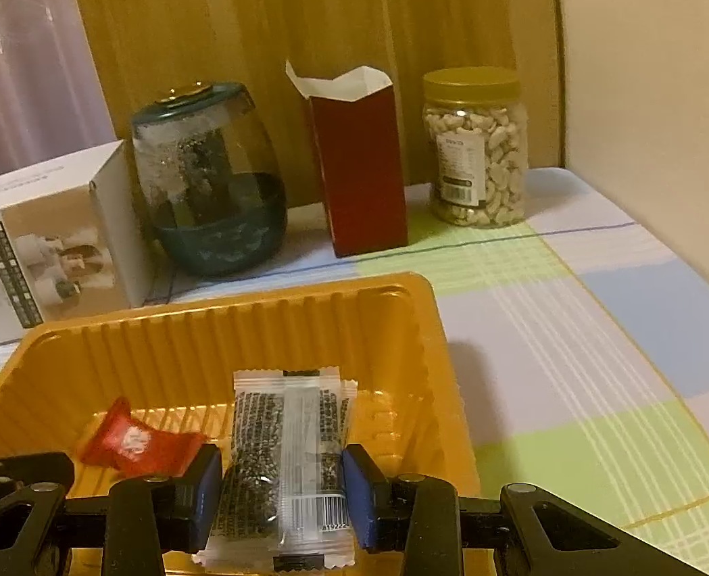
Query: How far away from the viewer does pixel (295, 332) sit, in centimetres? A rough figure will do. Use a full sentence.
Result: From the lens, pixel (295, 332) is about 29 centimetres away.
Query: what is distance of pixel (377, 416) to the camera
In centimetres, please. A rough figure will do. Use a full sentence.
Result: The camera sees pixel (377, 416) at a depth of 29 centimetres.
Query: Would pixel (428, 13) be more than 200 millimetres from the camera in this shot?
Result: Yes
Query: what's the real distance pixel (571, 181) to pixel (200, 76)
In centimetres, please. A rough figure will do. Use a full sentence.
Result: The estimated distance from pixel (200, 76) to pixel (571, 181) is 42 centimetres.
